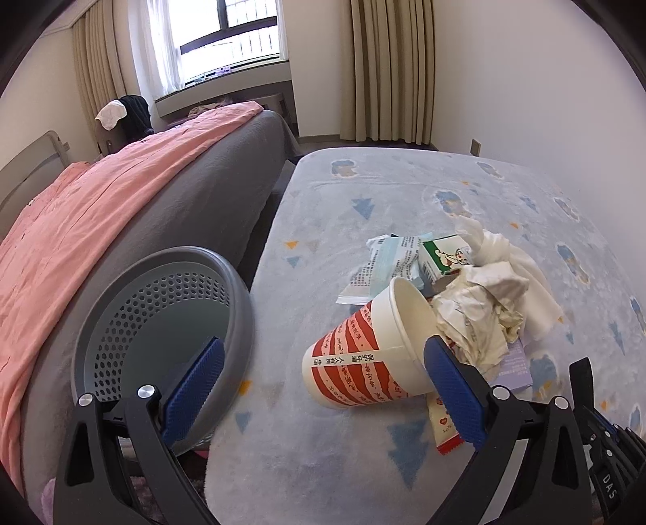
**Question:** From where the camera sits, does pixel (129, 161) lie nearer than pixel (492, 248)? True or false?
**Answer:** False.

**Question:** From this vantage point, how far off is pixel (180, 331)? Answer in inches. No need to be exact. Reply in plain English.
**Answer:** It's roughly 14 in from the lens.

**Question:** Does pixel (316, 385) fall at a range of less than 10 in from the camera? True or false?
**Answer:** True.

